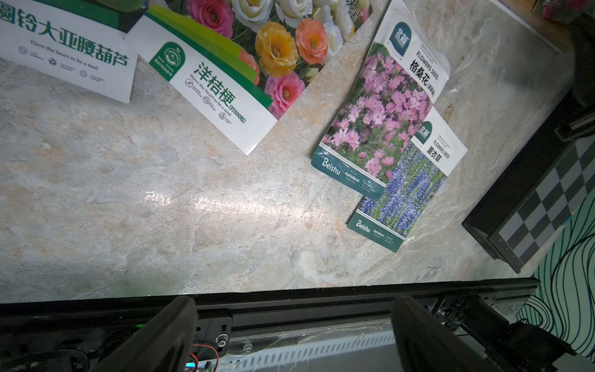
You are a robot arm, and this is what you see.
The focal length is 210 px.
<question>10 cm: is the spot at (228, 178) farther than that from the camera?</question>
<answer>yes</answer>
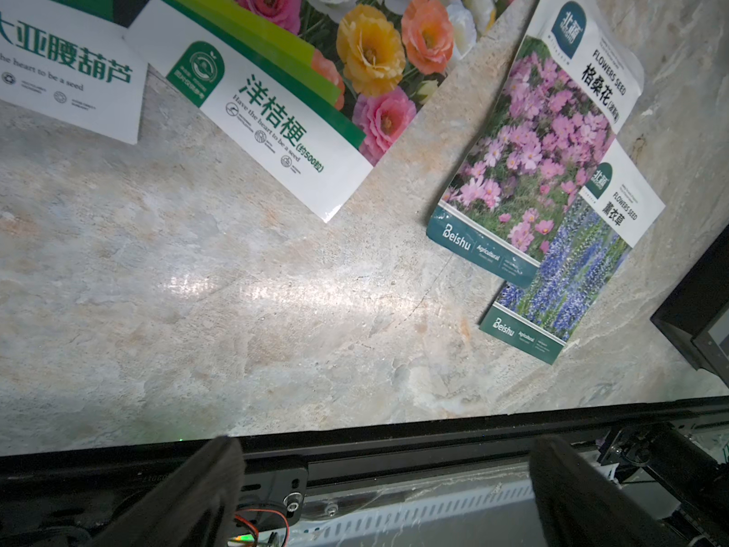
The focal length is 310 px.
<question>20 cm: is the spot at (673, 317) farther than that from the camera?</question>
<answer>yes</answer>
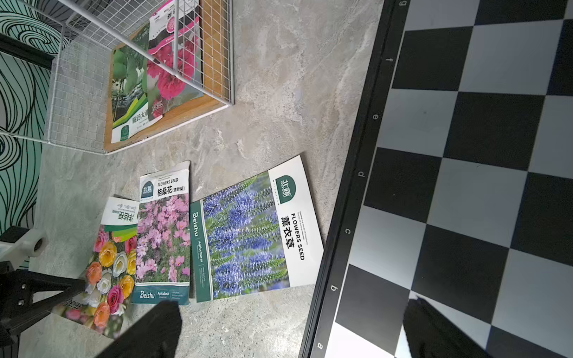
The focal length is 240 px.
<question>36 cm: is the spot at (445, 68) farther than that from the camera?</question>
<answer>no</answer>
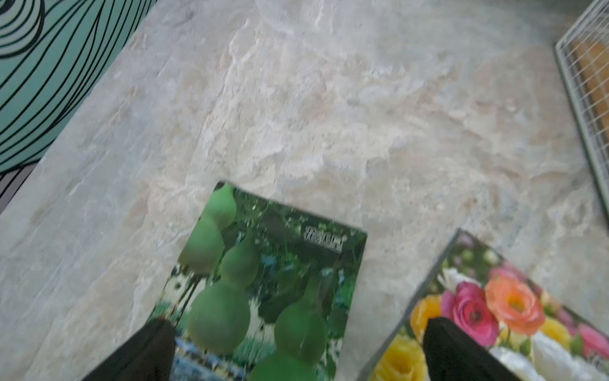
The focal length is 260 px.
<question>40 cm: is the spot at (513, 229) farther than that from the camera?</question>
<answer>no</answer>
